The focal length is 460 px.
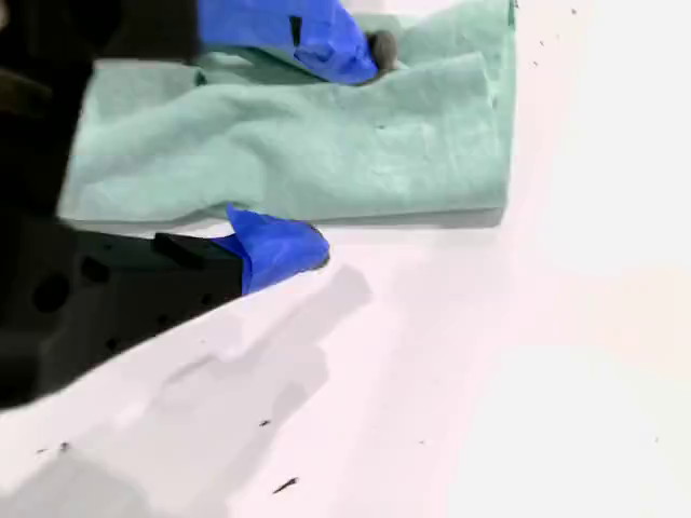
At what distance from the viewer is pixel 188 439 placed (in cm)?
15.5

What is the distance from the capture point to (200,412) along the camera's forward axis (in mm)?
159

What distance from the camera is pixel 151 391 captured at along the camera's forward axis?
6.42 inches

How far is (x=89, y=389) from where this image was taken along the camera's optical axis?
6.46 inches

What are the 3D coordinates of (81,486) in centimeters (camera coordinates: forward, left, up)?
(14.9, 8.9, -8.1)

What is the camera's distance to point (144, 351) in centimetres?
17.0

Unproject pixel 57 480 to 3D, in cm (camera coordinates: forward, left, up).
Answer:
(14.9, 9.7, -8.0)

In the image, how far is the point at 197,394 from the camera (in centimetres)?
16.2

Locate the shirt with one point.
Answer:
(301, 151)

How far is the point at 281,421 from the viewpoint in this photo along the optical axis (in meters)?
0.157

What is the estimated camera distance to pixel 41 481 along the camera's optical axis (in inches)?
5.88
